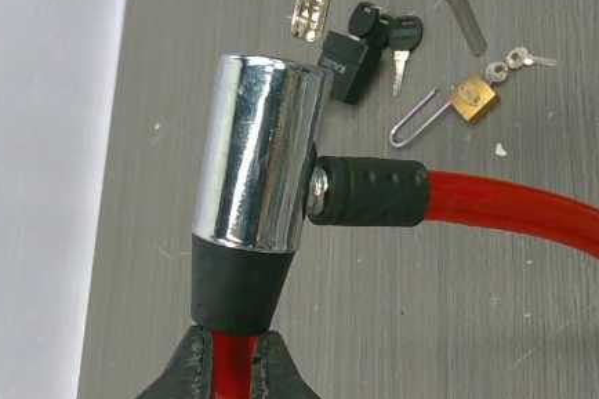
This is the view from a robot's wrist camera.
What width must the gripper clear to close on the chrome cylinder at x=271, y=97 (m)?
0.02 m.
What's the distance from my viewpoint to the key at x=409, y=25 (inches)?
19 in.
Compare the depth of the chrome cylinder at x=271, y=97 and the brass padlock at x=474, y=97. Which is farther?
The brass padlock.
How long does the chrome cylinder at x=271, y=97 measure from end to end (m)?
0.04 m.
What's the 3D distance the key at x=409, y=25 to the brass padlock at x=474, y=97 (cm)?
10 cm.
